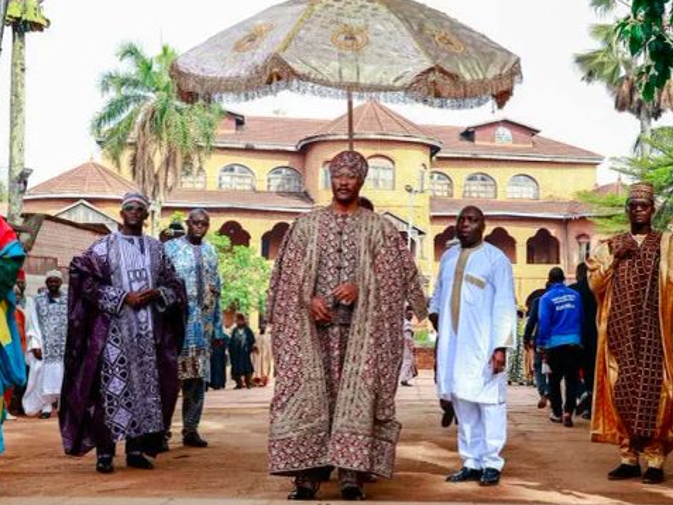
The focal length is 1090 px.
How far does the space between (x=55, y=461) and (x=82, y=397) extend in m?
0.88

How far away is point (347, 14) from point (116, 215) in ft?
140

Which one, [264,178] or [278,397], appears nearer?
[278,397]

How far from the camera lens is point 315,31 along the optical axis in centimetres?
789

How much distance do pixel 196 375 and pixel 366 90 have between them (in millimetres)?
2722

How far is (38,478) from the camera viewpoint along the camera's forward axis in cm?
698

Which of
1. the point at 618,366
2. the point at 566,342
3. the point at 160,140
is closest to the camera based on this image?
the point at 618,366

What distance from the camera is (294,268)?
20.9 feet

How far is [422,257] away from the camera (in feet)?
161

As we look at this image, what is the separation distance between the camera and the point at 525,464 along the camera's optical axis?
7830 mm

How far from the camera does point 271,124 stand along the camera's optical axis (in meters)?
54.5

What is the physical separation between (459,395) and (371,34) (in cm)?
272

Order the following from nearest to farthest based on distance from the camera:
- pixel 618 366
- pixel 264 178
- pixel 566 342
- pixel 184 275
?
pixel 618 366 → pixel 184 275 → pixel 566 342 → pixel 264 178

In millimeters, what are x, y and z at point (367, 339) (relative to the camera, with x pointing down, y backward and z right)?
(490, -6186, 176)

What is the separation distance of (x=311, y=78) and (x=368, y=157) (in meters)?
41.8

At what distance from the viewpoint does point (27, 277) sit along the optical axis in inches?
618

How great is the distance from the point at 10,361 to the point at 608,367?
3.77m

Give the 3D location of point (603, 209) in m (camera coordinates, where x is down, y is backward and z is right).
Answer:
(-1.38, -34.98, 8.55)

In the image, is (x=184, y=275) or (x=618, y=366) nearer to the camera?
(x=618, y=366)

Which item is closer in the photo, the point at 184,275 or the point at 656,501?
the point at 656,501

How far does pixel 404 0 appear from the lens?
8369mm

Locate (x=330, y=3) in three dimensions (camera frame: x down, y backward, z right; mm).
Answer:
(-1834, -8064, -41)

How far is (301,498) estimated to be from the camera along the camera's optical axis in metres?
6.01
